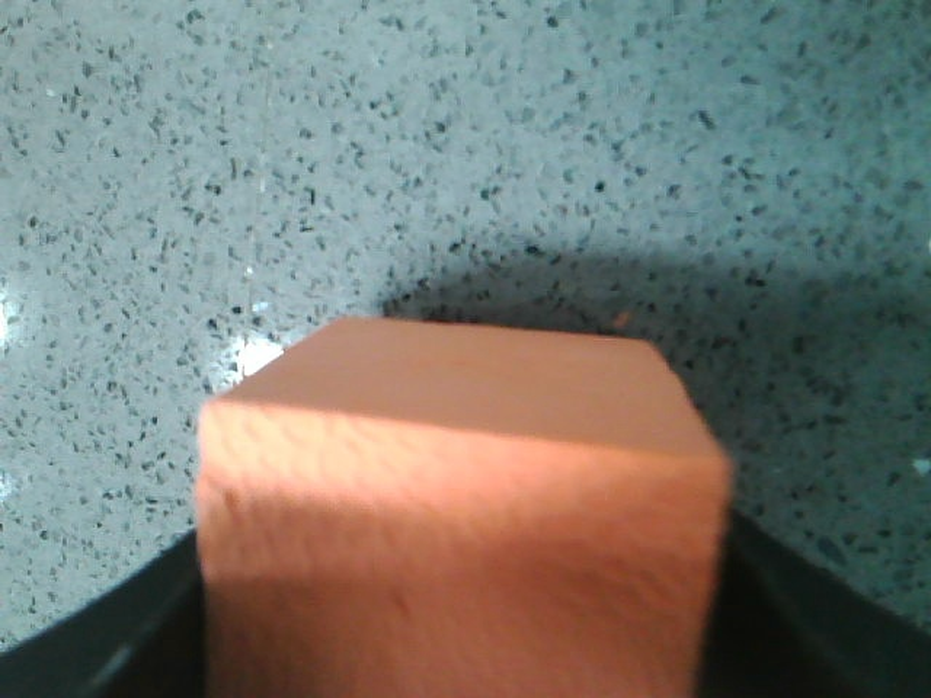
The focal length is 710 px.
orange cube visible? (yes/no)
yes

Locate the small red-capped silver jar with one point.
small red-capped silver jar not found

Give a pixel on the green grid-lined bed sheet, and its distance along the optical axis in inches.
not in view

